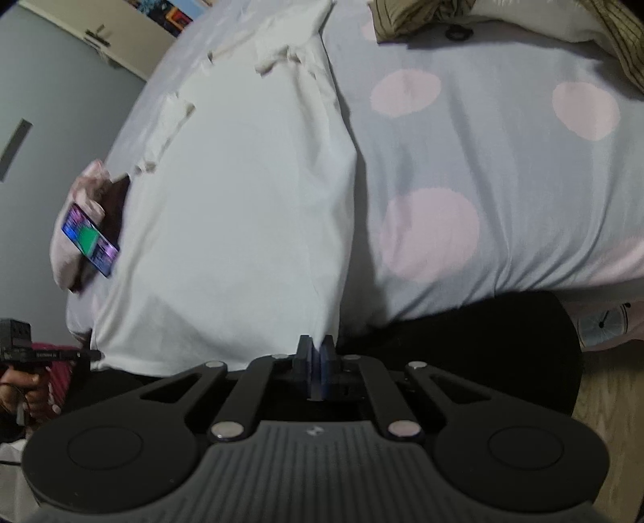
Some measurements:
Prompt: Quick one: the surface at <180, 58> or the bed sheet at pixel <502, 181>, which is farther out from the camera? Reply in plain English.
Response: Ranking the bed sheet at pixel <502, 181> and the surface at <180, 58> by depth, the farther comes out as the surface at <180, 58>.

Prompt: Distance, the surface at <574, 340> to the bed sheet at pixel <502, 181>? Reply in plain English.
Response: Taking depth into account, the surface at <574, 340> and the bed sheet at pixel <502, 181> are 12.4 cm apart.

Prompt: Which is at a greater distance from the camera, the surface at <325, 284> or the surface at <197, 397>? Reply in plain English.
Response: Of the surface at <325, 284> and the surface at <197, 397>, the one farther from the camera is the surface at <325, 284>.

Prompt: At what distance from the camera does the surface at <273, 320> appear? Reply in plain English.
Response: The estimated depth of the surface at <273, 320> from the camera is 24.4 cm.

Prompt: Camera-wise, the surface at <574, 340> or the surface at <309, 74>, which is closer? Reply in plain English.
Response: In this photo, of the surface at <574, 340> and the surface at <309, 74>, the one closer to the camera is the surface at <574, 340>.

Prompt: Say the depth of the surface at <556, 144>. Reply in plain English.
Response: The distance between the lens and the surface at <556, 144> is 15.9 cm.

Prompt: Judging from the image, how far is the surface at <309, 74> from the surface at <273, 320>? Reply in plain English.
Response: The surface at <309, 74> and the surface at <273, 320> are 29.4 cm apart.

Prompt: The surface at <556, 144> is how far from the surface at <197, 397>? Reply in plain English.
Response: The estimated distance from the surface at <556, 144> to the surface at <197, 397> is 26.1 cm.

